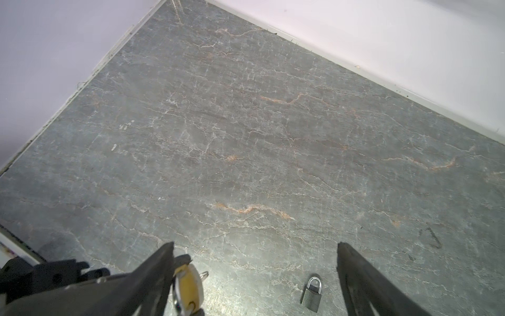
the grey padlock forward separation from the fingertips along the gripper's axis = 115 mm
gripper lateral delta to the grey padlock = 106 mm right
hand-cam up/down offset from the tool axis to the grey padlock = 290 mm down
